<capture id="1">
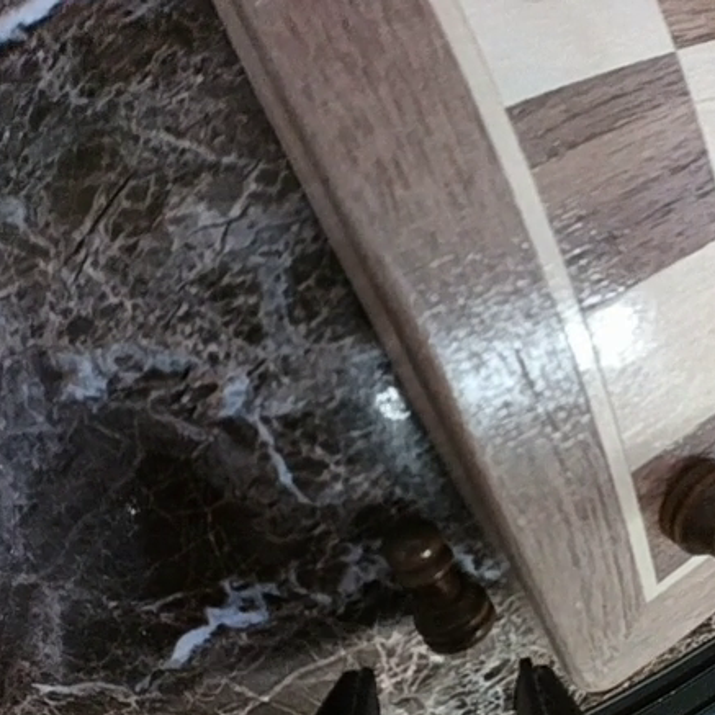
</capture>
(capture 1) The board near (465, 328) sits 0.066m from the gripper's fingertips.
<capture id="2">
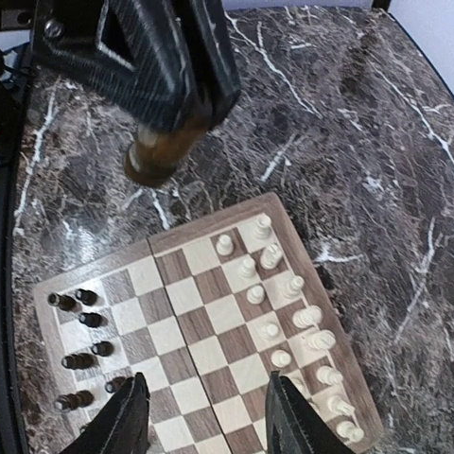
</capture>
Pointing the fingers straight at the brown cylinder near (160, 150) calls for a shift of 0.011m to the left and 0.071m up.
